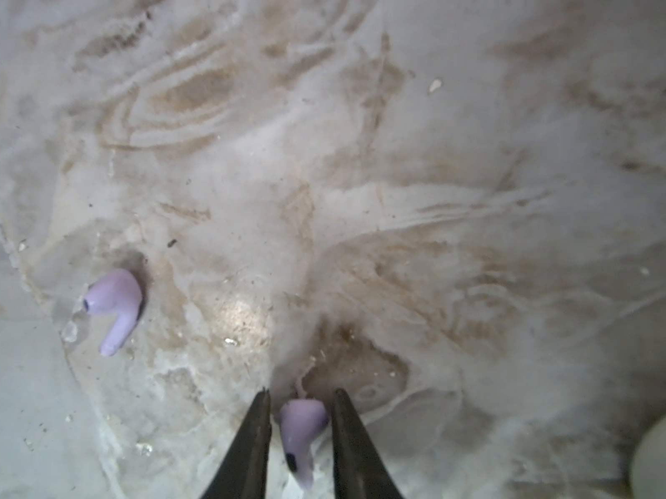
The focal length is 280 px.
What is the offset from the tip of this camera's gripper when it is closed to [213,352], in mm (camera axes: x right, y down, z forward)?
(-31, -15, 3)

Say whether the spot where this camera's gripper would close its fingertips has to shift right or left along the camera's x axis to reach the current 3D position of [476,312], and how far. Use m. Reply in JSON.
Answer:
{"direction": "right", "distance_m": 0.056}

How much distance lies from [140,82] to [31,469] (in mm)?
159

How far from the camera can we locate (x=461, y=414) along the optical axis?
0.097 metres

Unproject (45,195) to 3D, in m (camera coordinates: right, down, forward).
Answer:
(-0.107, -0.019, 0.092)

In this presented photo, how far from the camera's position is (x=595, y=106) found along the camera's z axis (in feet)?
0.275

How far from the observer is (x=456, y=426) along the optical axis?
0.097m

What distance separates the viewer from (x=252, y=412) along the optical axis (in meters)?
0.080

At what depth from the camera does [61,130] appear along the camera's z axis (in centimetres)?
8.8

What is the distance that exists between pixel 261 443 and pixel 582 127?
0.386ft

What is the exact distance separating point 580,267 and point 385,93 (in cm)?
7.3

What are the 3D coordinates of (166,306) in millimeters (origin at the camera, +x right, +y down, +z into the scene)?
(-61, 19, 96)

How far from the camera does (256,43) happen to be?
8.3 centimetres

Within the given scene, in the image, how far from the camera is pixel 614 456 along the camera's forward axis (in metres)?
0.097

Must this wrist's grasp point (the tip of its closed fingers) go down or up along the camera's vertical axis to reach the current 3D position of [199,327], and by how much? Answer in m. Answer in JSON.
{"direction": "up", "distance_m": 0.023}

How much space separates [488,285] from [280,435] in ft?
0.266

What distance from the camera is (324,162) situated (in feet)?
0.287

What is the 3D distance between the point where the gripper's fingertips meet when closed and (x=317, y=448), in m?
0.019

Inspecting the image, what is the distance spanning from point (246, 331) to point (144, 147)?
0.226 feet

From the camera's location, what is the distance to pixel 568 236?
8.9 cm

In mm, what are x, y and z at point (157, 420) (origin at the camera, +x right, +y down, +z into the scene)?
(-69, 62, 102)

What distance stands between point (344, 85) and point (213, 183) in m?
0.050
